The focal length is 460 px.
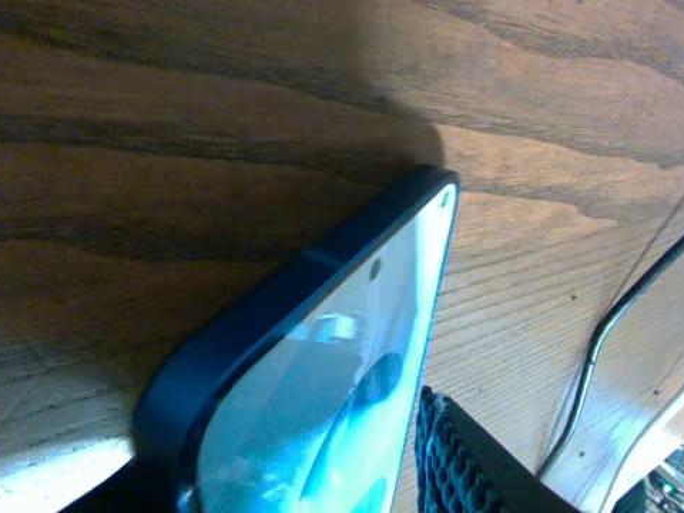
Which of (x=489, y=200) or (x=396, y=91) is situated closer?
(x=396, y=91)

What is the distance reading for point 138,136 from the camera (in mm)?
61

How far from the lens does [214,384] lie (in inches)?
2.87

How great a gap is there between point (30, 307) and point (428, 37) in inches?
2.99

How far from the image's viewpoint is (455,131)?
0.315ft

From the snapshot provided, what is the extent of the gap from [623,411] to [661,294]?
0.135 m

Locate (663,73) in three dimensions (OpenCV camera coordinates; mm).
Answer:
(92, -52, 134)

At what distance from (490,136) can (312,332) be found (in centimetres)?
5.9

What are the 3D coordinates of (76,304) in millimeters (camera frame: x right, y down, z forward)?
(-39, 7, 67)

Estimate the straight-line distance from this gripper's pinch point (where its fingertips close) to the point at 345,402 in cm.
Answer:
0.7

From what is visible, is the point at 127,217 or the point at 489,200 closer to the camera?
the point at 127,217

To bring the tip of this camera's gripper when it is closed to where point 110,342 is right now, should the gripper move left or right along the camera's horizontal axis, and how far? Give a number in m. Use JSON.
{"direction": "left", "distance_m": 0.033}

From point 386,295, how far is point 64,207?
5.9 cm

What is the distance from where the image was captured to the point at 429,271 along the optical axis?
10.2 cm

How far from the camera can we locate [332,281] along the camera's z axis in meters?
0.082

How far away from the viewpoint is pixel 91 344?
0.233ft

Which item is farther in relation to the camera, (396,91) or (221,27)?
(396,91)

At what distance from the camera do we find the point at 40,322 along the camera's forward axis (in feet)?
0.213

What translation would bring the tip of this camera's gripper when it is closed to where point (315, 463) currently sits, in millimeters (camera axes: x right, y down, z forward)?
(-2, 11, 5)

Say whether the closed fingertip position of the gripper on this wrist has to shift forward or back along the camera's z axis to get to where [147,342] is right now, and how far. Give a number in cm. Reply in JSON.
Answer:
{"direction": "back", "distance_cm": 1.8}

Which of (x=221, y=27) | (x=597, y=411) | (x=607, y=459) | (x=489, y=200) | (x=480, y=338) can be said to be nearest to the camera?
(x=221, y=27)

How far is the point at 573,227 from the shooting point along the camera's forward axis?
14.9 centimetres

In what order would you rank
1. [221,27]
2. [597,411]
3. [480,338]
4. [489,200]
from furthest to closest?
[597,411], [480,338], [489,200], [221,27]

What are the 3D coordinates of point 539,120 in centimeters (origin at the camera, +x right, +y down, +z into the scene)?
(4.7, -3.2, 11.1)

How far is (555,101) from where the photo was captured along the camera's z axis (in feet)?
0.363

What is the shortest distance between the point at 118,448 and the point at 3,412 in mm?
22

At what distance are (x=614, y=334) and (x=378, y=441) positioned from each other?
17.0 cm
